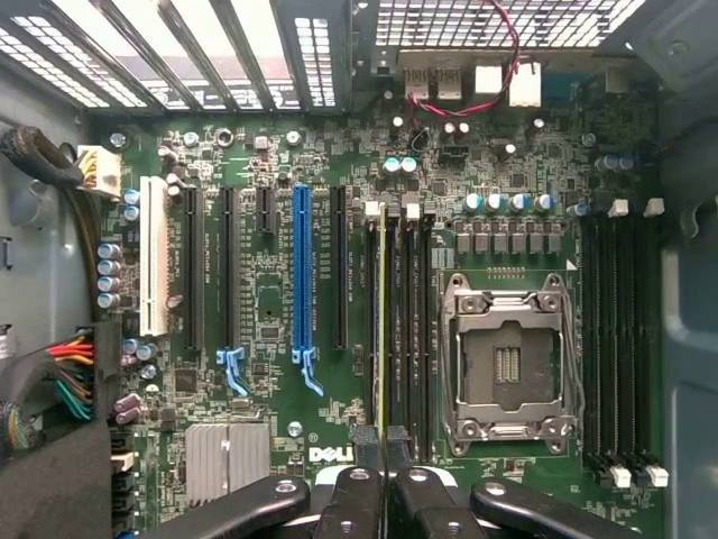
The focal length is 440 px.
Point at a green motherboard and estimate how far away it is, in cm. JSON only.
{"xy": [397, 236], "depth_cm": 24.9}
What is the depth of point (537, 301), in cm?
25.0
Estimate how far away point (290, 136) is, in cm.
25.1
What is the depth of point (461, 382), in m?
0.249
